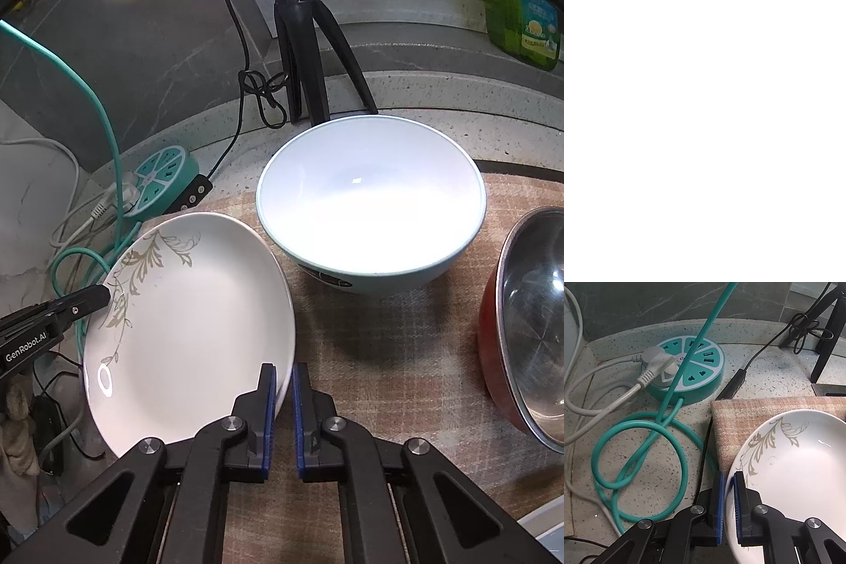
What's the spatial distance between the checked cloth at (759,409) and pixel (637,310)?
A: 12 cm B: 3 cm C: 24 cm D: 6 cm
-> C
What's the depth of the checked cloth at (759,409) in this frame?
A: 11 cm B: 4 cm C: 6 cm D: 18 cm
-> D
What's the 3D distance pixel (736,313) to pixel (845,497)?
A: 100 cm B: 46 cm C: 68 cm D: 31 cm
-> D
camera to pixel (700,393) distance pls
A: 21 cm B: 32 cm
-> A
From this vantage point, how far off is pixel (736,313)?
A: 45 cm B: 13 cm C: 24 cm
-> C
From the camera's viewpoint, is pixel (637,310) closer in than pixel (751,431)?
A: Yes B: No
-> B
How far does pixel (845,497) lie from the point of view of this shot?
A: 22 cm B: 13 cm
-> B
